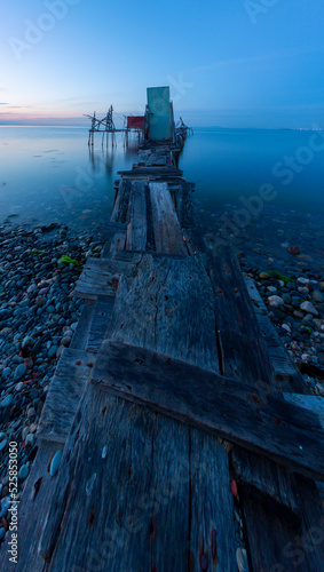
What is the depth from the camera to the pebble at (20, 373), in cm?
364.6
